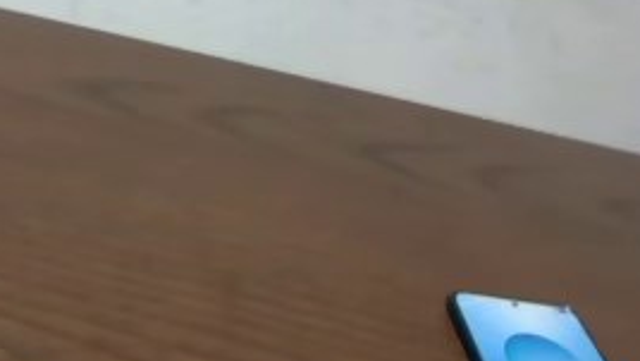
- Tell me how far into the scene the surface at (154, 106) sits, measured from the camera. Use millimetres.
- The depth is 516 millimetres.
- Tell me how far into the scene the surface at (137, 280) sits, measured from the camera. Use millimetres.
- The depth is 367 millimetres.
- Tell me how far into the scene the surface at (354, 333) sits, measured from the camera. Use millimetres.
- The depth is 390 millimetres.
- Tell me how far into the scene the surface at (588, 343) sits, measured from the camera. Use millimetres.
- The depth is 434 millimetres.
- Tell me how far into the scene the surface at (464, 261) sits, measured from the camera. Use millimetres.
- The depth is 481 millimetres.
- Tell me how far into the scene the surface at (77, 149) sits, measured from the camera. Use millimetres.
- The depth is 443 millimetres.
